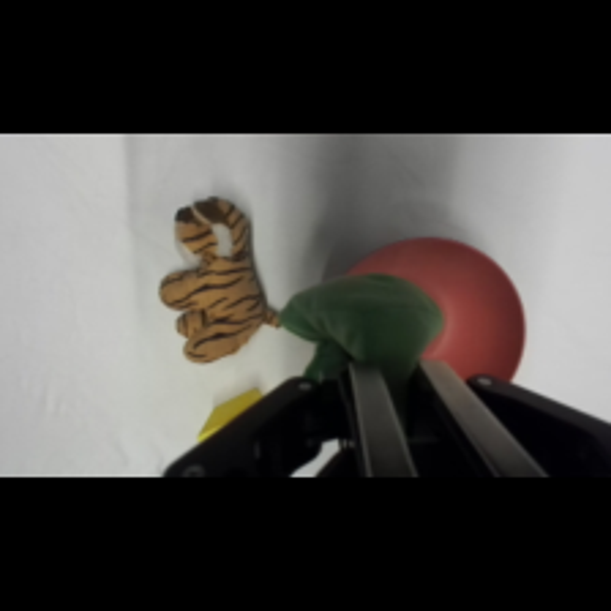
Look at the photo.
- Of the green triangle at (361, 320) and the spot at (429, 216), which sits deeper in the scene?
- The spot at (429, 216) is the farther one.
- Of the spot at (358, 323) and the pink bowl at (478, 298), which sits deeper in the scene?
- The pink bowl at (478, 298) is the farther one.
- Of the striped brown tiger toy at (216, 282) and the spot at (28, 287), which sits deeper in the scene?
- The spot at (28, 287) is the farther one.
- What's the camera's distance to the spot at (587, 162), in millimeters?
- Roughly 296 millimeters.
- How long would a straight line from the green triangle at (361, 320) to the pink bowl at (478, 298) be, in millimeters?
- About 208 millimeters.
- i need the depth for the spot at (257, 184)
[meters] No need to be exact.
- About 0.30 meters from the camera.
